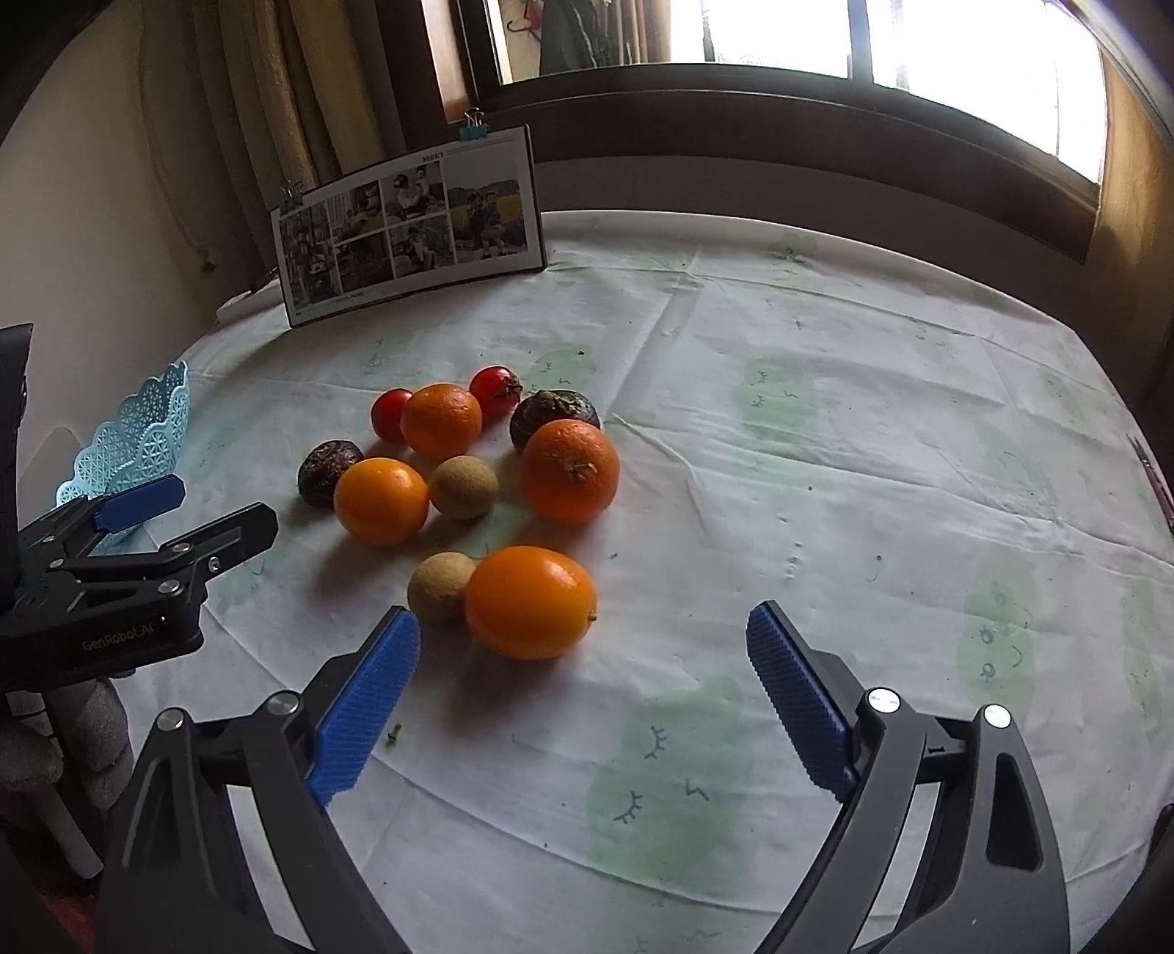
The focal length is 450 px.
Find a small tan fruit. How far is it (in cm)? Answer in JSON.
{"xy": [438, 581], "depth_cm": 14.5}
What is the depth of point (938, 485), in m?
0.165
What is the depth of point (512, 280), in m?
0.361
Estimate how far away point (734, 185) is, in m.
0.543
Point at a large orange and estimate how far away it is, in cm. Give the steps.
Pixel: (527, 597)
Edges: (465, 602), (596, 602)
Size in the image = 596 - 465 = 131 px
Actual size ≈ 4.0 cm
Distance = focal length * actual size / size in the image = 450 * 4.0 / 131 = 13.7 cm
